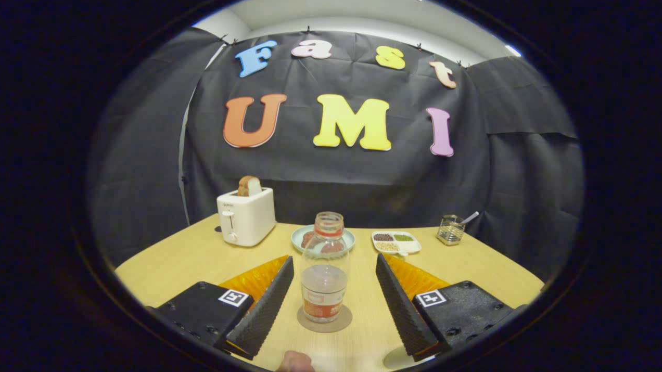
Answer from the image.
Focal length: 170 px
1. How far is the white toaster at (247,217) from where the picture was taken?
around 15.1 inches
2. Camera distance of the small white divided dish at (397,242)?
around 17.6 inches
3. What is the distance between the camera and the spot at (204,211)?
around 25.0 inches
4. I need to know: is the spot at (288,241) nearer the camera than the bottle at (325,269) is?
no
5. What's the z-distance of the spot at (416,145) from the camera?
around 26.2 inches
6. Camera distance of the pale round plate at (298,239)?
around 18.0 inches
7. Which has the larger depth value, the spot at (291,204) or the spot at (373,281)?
the spot at (291,204)
